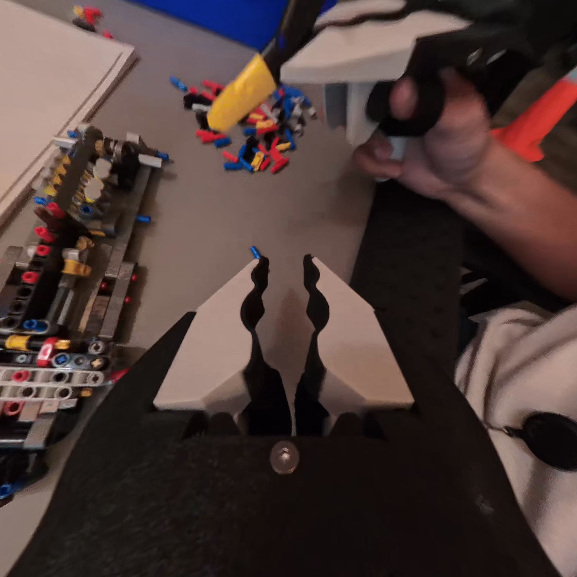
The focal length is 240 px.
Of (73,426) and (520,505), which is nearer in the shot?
(73,426)

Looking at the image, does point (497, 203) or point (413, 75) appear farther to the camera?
point (497, 203)

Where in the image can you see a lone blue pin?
(255, 251)

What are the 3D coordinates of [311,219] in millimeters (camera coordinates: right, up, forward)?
(22, 65, 229)

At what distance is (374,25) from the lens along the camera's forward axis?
0.118m

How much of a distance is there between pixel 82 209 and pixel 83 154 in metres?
0.046

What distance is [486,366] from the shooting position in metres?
0.221

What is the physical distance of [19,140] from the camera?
0.182 metres

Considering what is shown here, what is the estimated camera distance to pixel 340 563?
38mm

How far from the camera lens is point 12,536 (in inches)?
4.72

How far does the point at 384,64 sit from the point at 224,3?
26.1 cm

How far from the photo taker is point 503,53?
1.924 ft

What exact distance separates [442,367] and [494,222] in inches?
6.32

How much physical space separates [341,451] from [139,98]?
31.2 cm

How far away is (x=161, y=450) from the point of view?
0.177 ft

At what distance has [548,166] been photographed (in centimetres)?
177.0

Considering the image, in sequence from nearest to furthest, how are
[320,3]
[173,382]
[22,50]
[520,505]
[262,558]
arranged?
[262,558] → [173,382] → [320,3] → [520,505] → [22,50]

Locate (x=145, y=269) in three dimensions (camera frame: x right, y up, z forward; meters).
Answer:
(-0.105, 0.014, 0.177)

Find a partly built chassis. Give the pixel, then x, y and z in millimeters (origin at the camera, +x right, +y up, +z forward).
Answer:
[62, 297], at (-141, -5, 151)
